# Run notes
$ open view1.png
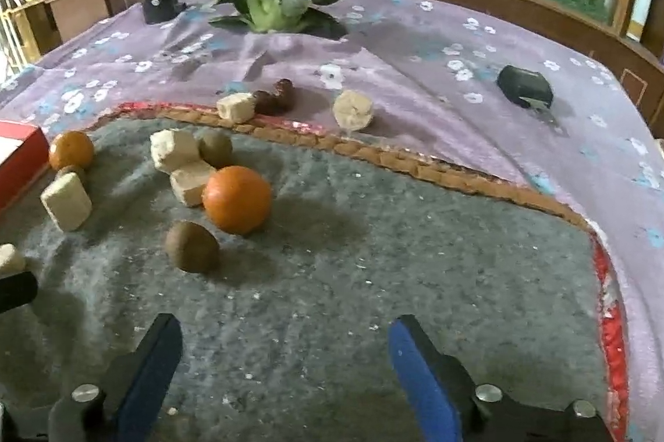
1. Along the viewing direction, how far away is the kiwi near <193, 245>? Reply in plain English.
Roughly 0.161 meters from the viewpoint.
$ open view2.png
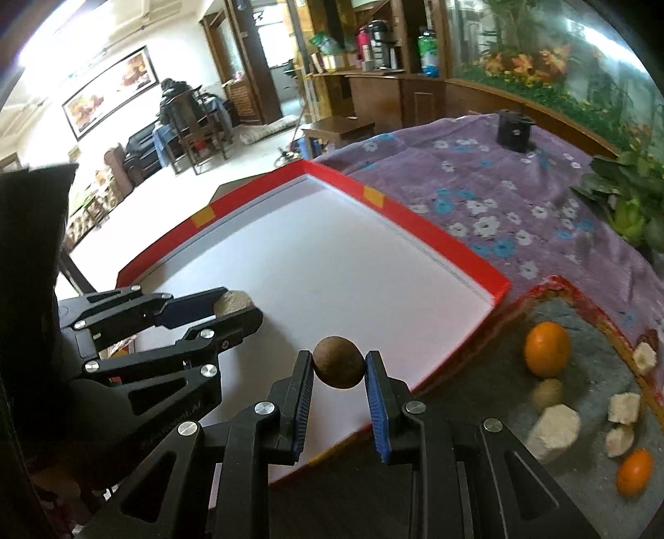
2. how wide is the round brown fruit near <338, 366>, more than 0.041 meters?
Nope
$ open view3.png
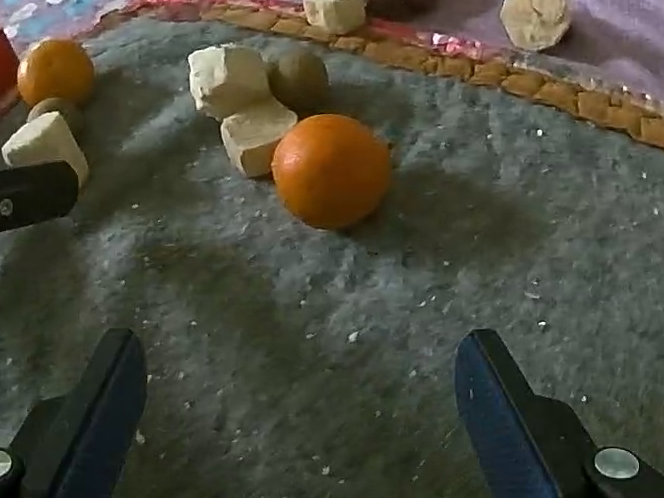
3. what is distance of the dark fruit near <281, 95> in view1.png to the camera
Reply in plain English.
It's roughly 0.255 meters from the lens.
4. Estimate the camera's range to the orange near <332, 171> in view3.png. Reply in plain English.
About 0.171 meters from the camera.
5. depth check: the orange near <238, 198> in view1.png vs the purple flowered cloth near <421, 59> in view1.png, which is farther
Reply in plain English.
The purple flowered cloth sits farther back.
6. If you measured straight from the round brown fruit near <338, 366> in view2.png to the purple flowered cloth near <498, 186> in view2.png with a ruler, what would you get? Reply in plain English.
Approximately 0.274 meters.
